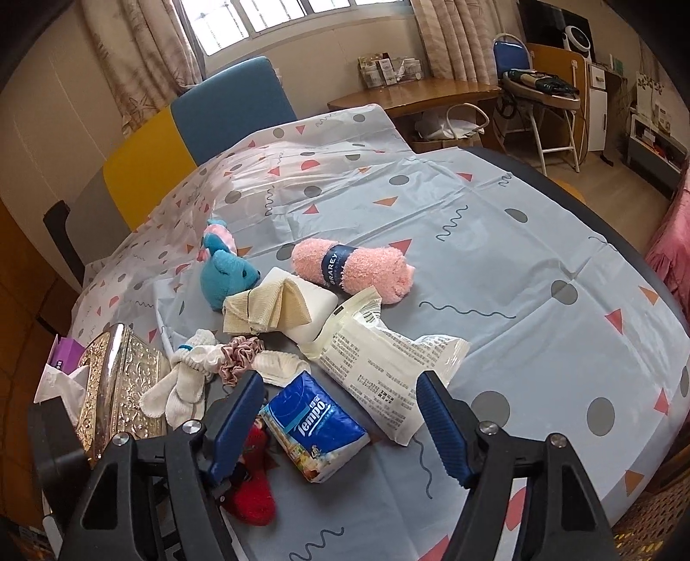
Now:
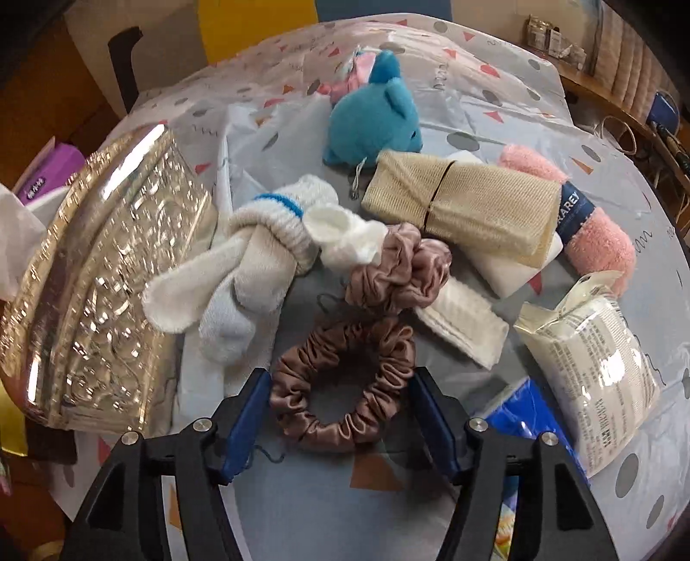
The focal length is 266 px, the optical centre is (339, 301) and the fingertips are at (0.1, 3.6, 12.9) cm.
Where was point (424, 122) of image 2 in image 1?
[263, 249]
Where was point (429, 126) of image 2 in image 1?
[264, 252]
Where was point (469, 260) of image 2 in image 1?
[286, 334]
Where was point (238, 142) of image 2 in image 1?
[166, 312]
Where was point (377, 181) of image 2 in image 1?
[226, 318]
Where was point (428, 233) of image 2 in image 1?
[252, 334]
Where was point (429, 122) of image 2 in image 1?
[264, 248]
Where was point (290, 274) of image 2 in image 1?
[201, 379]
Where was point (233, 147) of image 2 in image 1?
[164, 316]
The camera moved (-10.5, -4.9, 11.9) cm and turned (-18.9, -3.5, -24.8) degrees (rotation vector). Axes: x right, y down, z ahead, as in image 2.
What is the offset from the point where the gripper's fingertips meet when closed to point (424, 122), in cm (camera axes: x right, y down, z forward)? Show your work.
Same point in image 1: (263, 249)
Lens distortion: too large to triangulate
Depth by eye: about 20.3 cm
Right of the camera: about 8.3 cm
Down from the camera: about -17.3 cm
From the fingertips = (right, down, depth) - fingertips = (8.3, -17.3, 20.3) - (0.1, 3.6, 12.9) = (8.2, -20.9, 7.4) cm
Is that point where the fingertips would close? no
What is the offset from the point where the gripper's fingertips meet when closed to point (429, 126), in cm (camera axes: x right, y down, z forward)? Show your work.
Same point in image 1: (264, 252)
Lens distortion: too large to triangulate
Depth by eye: about 20.0 cm
Right of the camera: about 8.5 cm
Down from the camera: about -16.5 cm
From the fingertips = (right, down, depth) - fingertips = (8.5, -16.5, 20.0) - (0.1, 3.6, 12.9) = (8.4, -20.1, 7.1) cm
Is that point where the fingertips would close? no
